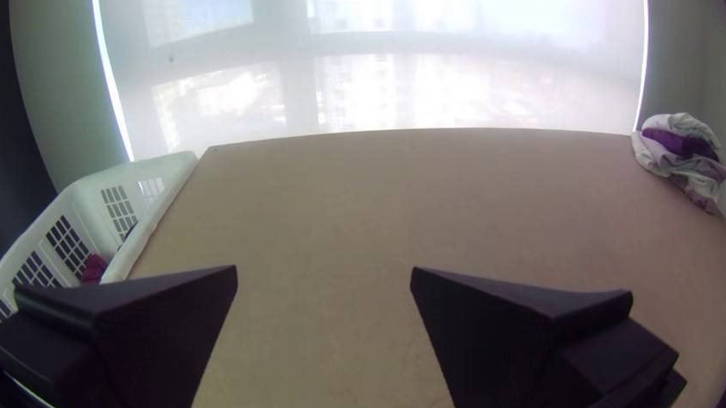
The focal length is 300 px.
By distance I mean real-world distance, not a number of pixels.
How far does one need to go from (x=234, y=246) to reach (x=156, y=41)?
66.9 centimetres

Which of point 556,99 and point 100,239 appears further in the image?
point 556,99

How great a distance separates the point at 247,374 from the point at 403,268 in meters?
0.17

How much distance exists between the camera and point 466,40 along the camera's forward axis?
2.137 ft

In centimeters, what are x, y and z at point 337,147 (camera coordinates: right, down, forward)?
(-4.2, -9.5, 49.8)

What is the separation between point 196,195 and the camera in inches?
15.26

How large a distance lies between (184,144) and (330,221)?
644mm

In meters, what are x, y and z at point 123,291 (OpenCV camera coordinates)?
(-0.053, 0.020, 0.049)

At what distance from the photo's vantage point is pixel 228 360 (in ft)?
0.62

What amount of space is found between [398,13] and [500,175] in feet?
1.54

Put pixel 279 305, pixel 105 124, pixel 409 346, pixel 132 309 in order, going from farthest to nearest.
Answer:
pixel 105 124, pixel 279 305, pixel 409 346, pixel 132 309

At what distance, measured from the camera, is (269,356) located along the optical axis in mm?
195

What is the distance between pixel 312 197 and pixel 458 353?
314mm

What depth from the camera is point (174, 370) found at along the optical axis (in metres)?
0.06

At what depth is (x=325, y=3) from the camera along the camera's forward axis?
1.904 ft

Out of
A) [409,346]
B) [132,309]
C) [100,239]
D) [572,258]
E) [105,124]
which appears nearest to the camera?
[132,309]

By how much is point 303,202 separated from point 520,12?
0.77 meters

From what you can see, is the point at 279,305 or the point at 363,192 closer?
the point at 279,305

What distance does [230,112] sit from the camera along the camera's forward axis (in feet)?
2.30

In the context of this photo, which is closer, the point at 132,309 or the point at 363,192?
the point at 132,309

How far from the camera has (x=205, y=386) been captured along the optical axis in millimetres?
166

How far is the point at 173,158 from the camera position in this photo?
48.5 centimetres

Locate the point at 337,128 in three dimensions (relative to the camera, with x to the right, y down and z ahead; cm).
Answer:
(-6.3, -19.8, 75.7)
